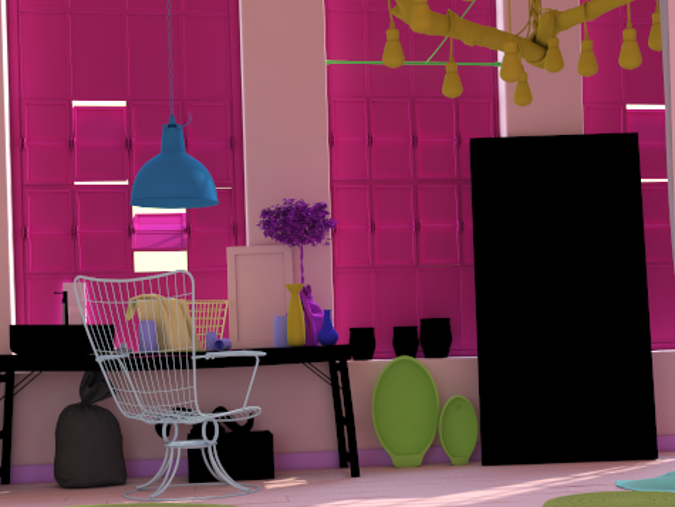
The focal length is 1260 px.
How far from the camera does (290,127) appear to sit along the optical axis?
8.47 meters

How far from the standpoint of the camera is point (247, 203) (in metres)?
8.40

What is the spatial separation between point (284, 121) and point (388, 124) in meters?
0.76

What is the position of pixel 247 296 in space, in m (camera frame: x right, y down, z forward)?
(-0.58, 0.28, 8.28)

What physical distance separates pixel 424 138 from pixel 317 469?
2395 millimetres

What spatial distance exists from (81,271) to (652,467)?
12.8 feet

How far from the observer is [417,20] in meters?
5.39

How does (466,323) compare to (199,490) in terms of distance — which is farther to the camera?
(466,323)

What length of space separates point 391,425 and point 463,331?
0.88 m

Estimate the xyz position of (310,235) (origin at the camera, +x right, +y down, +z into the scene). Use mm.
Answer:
(-170, -116, 8200)

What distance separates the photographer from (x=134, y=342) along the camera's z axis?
8.45 m

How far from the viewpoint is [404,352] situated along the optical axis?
8462mm

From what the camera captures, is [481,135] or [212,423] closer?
[212,423]

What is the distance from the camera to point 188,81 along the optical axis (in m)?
8.64

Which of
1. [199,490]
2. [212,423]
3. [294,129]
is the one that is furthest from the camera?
[294,129]

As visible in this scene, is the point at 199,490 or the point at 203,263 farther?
the point at 203,263

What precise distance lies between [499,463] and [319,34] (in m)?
3.08

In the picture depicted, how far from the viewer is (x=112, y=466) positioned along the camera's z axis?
7655 mm

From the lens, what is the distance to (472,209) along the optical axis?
8.47 meters

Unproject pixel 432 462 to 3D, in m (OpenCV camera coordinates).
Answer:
(0.64, 1.40, 8.38)

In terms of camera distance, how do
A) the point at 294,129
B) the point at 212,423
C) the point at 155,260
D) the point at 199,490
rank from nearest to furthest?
the point at 199,490, the point at 212,423, the point at 294,129, the point at 155,260

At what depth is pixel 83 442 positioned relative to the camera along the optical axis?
24.9 feet

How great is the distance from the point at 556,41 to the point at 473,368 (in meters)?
2.77
